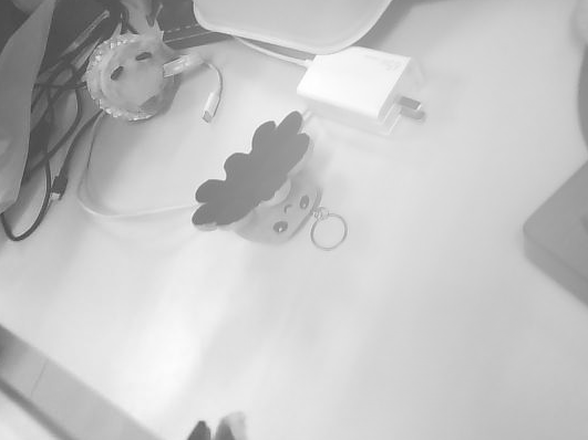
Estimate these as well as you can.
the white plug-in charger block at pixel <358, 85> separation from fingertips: 26.4 cm.
